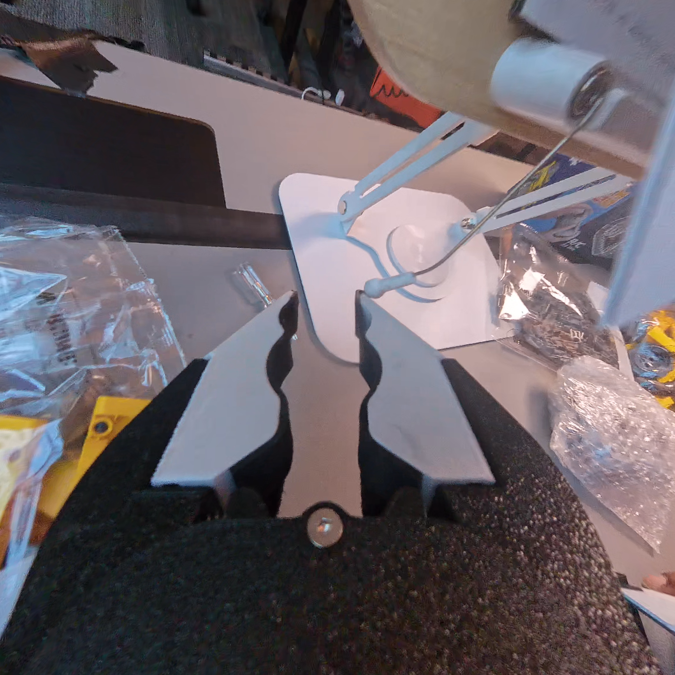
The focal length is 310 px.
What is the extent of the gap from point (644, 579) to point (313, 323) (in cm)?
30.7

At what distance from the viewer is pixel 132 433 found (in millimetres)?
72

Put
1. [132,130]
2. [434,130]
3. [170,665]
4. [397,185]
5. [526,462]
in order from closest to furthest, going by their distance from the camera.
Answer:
[170,665]
[526,462]
[434,130]
[397,185]
[132,130]

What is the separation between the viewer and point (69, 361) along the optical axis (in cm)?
12.4

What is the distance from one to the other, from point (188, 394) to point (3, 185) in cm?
19.1

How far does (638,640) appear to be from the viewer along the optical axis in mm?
46

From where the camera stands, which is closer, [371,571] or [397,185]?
[371,571]

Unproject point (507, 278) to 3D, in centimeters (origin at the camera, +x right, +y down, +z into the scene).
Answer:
(16.5, -5.8, 30.7)

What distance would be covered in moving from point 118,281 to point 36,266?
1.16 inches

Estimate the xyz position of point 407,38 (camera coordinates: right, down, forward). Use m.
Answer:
(0.017, -0.075, 0.077)

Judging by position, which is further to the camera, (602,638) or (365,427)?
(365,427)

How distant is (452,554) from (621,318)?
0.156 ft

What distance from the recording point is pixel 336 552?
0.172 ft

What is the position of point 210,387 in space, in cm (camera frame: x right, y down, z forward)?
(-3.5, 1.3, 8.5)

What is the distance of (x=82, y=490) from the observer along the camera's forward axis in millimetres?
61

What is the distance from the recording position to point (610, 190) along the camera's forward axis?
21.1 centimetres

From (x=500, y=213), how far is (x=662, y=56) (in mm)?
206

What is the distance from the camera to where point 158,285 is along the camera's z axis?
0.595ft

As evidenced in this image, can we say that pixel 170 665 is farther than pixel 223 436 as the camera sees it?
No

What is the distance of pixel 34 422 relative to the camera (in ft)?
0.38

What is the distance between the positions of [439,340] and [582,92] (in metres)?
0.19

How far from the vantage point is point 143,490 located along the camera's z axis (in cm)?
6.1

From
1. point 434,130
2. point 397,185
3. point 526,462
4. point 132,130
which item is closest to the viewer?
point 526,462
